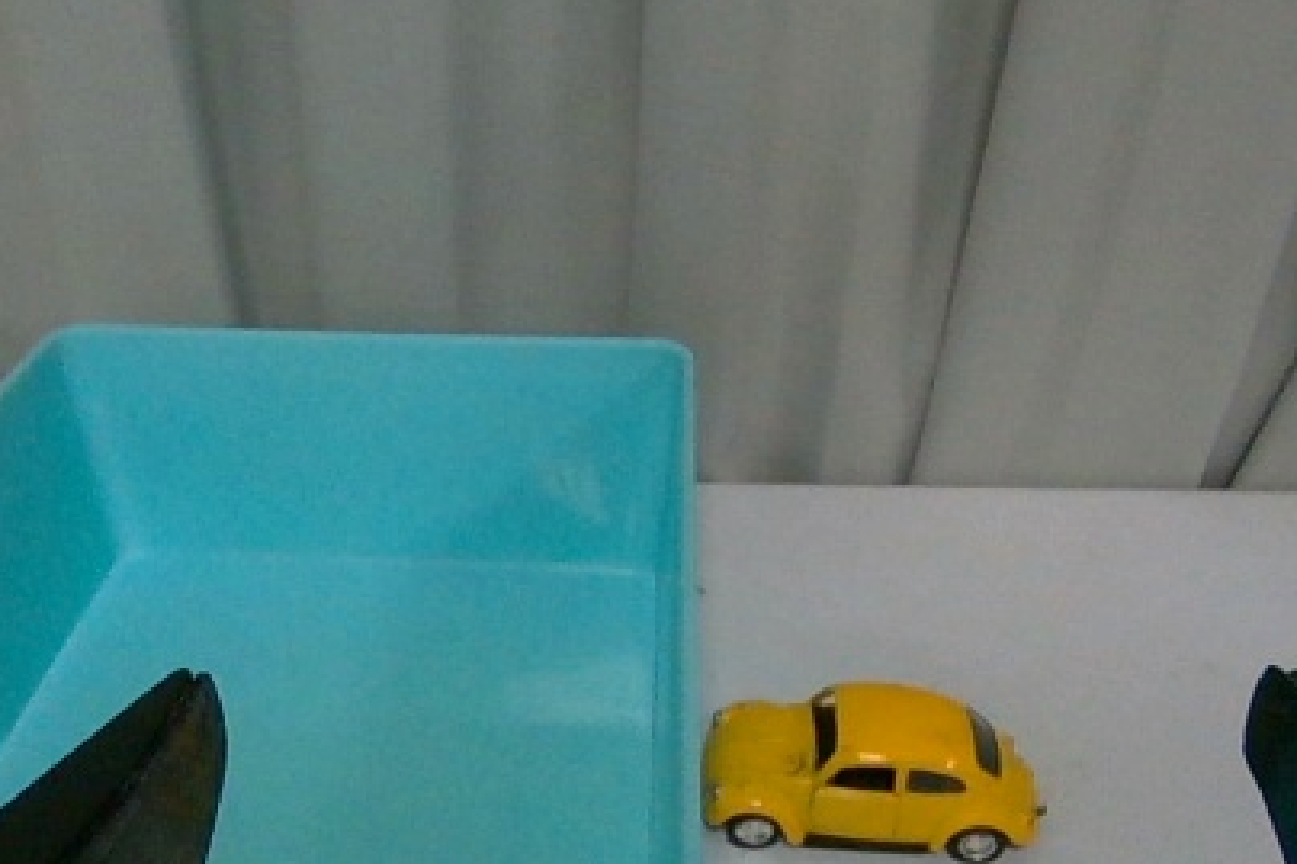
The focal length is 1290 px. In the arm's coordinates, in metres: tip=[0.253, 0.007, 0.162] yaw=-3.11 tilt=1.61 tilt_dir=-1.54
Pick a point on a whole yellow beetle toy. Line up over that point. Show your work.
Whole yellow beetle toy: at (871, 775)
Where the gripper would land: below the picture
Error right in the picture ≈ 0.078 m
Error up in the picture ≈ 0.210 m
Picture right, in the arm's axes = (cos(yaw), sin(yaw)) = (cos(-3.11), sin(-3.11)) = (-1.000, -0.032)
Picture up, in the arm's axes = (-sin(yaw), cos(yaw)) = (0.032, -1.000)
Move = error right × picture right + error up × picture up = 0.078 × (-1.000, -0.032) + 0.210 × (0.032, -1.000) = (-0.071, -0.212) m
Target = tip + move = (0.253, 0.007) + (-0.071, -0.212) = (0.182, -0.205) m
Distance to move = √((-0.071)² + (-0.212)²) = 0.224 m
Lined up before moving (within 0.02 m)? 0.224 ≥ 0.02, so no
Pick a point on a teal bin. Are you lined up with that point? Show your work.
Teal bin: at (364, 354)
Where the gripper would land: below the picture
Error right in the picture ≈ -0.091 m
Error up in the picture ≈ 0.346 m
Picture right, in the arm's axes = (cos(yaw), sin(yaw)) = (cos(-3.11), sin(-3.11)) = (-1.000, -0.032)
Picture up, in the arm's axes = (-sin(yaw), cos(yaw)) = (0.032, -1.000)
Move = error right × picture right + error up × picture up = -0.091 × (-1.000, -0.032) + 0.346 × (0.032, -1.000) = (0.102, -0.343) m
Target = tip + move = (0.253, 0.007) + (0.102, -0.343) = (0.355, -0.336) m
Distance to move = √(0.102² + (-0.343)²) = 0.358 m
Lined up (within 0.02 m)? 0.358 ≥ 0.02, so no
